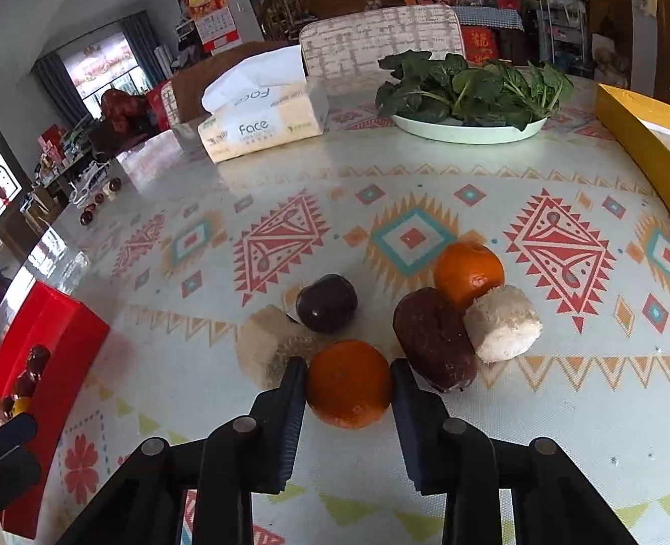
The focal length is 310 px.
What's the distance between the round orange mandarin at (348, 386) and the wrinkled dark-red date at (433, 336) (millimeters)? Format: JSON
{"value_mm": 37}
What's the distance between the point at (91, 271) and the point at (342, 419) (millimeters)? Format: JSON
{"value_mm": 354}
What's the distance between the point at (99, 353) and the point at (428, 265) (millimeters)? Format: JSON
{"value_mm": 255}
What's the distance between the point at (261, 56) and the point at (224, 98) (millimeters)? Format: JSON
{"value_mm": 66}
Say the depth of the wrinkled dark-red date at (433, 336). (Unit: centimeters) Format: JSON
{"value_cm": 11.2}
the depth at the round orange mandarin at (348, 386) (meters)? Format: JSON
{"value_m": 0.103}
